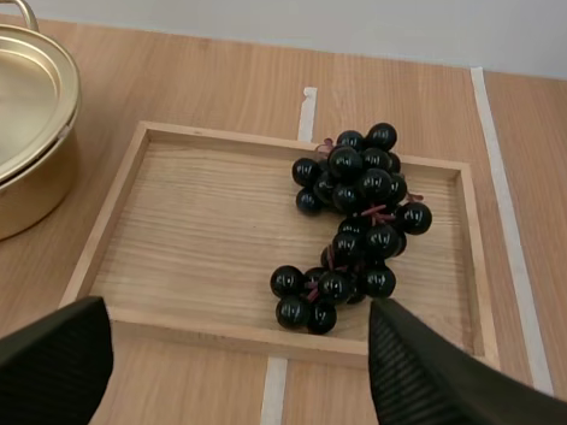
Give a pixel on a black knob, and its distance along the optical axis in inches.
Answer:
I can't tell, because I don't see any black knob.
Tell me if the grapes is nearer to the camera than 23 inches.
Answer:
yes
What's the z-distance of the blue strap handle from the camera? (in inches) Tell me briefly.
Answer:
I don't see any blue strap handle in this image.
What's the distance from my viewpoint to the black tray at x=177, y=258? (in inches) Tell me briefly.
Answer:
There isn't a black tray in this view.
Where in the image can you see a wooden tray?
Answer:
x=194, y=225
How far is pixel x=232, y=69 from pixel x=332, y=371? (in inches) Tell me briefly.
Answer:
The distance from pixel x=232, y=69 to pixel x=332, y=371 is 11.5 inches.
